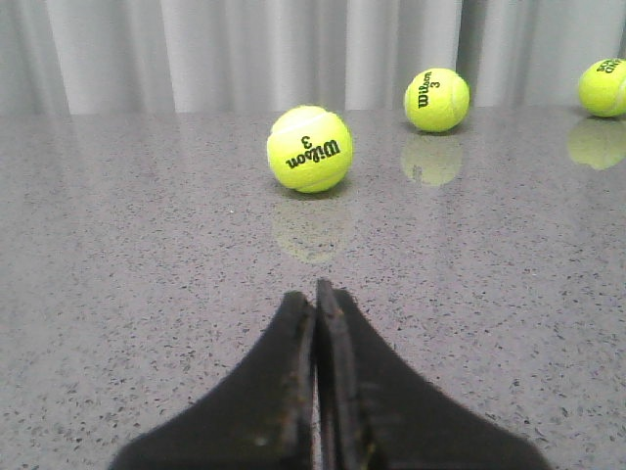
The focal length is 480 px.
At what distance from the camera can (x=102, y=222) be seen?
1.164 ft

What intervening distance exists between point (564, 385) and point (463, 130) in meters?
0.384

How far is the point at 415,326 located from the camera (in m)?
0.236

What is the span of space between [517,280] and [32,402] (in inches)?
9.58

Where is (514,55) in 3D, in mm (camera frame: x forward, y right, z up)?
(628, 260, 205)

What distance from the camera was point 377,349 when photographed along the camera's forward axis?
0.089 meters

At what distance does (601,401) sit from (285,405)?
176 mm

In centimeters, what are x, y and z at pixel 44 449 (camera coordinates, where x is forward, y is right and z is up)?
(17.9, -10.0, -8.8)

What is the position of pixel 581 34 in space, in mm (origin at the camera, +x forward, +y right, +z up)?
(618, 342, 228)

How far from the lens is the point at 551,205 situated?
0.356m

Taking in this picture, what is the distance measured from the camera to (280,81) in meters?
0.631

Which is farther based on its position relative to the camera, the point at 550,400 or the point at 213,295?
the point at 213,295

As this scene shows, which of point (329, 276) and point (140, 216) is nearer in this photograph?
point (329, 276)

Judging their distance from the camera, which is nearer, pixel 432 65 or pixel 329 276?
pixel 329 276

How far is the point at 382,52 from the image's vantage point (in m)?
0.621

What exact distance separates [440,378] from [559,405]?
0.150 feet

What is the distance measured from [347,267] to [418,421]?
22.0cm

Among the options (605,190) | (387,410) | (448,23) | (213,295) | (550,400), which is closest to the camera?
(387,410)

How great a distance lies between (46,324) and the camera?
0.247m

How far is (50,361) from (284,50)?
48.5cm

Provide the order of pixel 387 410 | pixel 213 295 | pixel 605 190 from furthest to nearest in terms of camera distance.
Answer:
pixel 605 190 → pixel 213 295 → pixel 387 410

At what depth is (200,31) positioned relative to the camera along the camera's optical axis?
2.021ft

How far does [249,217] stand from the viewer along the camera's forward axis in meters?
0.353
